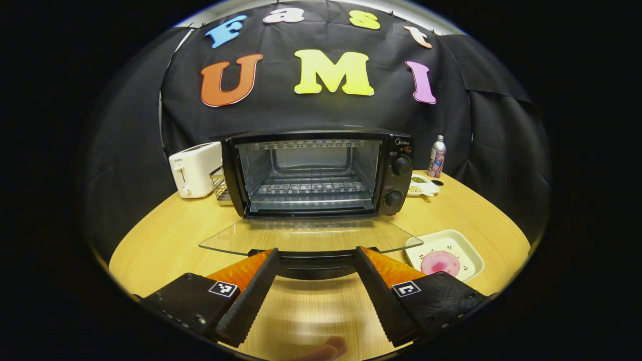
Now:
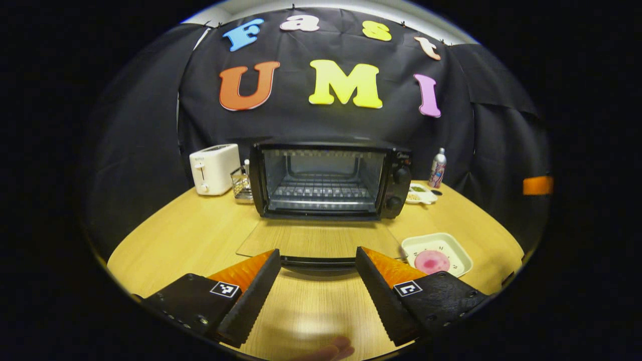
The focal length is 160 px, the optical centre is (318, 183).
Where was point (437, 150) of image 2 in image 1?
[435, 138]
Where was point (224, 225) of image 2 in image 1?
[206, 230]
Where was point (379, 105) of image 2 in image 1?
[370, 92]
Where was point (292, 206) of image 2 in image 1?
[278, 207]
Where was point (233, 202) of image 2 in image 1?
[216, 205]
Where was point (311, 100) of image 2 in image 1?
[296, 90]
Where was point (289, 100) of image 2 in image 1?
[273, 92]
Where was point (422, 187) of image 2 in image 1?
[422, 178]
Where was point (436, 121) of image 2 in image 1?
[431, 108]
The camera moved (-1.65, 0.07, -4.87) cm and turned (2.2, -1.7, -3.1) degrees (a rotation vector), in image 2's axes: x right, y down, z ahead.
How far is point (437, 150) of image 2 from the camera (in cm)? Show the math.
Match in image 1: (435, 138)
Lens distortion: too large to triangulate
Estimated depth ≈ 66.3 cm
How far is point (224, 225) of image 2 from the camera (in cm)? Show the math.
Match in image 1: (206, 230)
Lens distortion: too large to triangulate
Estimated depth ≈ 31.8 cm
